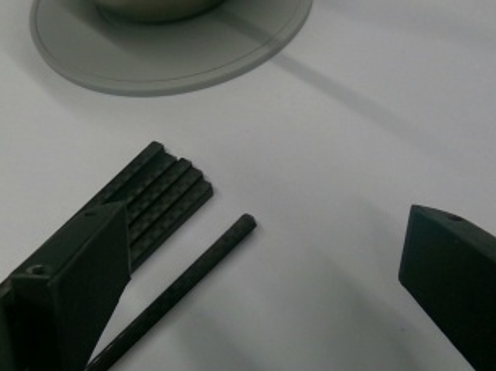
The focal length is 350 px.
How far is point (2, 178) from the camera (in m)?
0.151
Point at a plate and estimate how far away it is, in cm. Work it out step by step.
Position in the image: (165, 56)
Edges: (38, 48), (280, 48)
Size in the image = 280 - 38 = 242 px
Real size ~ 12.6 cm
Depth = focal length * real size / size in the image = 350 * 12.6 / 242 = 18.2 cm
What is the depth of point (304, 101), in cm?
15.8
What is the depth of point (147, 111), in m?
0.162
